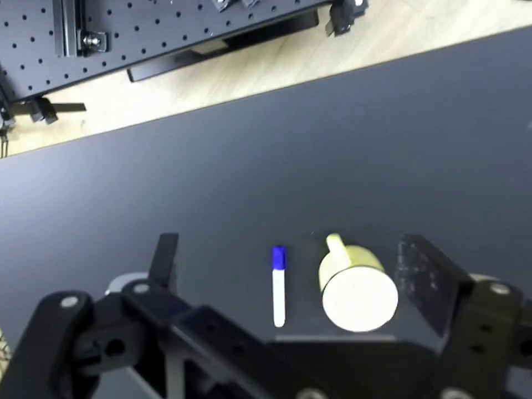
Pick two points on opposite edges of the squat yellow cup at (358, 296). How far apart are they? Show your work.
Physical size ≈ 11.5 cm
Opposite edges: (328, 253), (379, 326)
Apparent size = √((379 − 328)² + (326 − 253)²) = 89 px
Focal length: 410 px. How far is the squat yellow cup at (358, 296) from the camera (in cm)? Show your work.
Depth = focal length × physical size ÷ apparent size = 410 × 11.5 ÷ 89 = 53.0 cm
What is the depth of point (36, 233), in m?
0.660
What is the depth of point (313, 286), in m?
0.618
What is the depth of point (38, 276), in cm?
68.3
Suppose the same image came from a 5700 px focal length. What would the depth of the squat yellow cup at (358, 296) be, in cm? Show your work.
Depth = focal length × physical size ÷ apparent size = 5700 × 11.5 ÷ 89 = 736.5 cm
